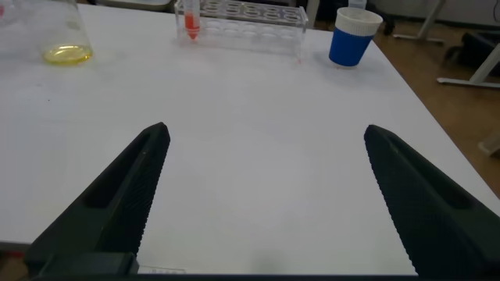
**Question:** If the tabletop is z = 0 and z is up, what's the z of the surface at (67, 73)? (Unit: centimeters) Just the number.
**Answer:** 0.0

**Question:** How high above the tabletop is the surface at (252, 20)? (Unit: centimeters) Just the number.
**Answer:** 5.6

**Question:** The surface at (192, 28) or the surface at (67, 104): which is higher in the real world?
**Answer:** surface at (192, 28)

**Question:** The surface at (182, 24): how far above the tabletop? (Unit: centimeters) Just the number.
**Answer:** 3.0

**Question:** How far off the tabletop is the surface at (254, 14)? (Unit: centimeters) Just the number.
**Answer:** 6.4

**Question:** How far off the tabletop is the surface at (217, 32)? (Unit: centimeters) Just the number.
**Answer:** 3.0

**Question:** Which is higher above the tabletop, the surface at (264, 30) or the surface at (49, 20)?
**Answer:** surface at (49, 20)

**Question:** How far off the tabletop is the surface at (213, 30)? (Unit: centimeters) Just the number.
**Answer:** 3.3

